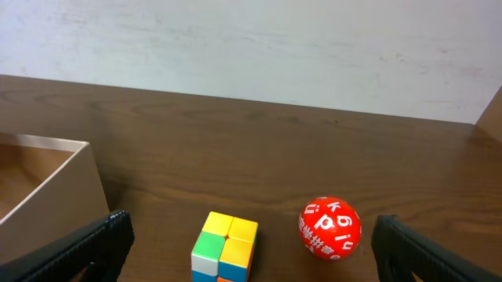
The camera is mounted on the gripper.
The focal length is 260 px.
Q1. Looking at this photo, what's the depth of the red lettered ball, in m? Just the number.
A1. 0.241

Q2. How broad is the red lettered ball, in m? Just the number.
A2. 0.059

Q3. distance camera the colour cube
Give it in m. Just the number.
A3. 0.217

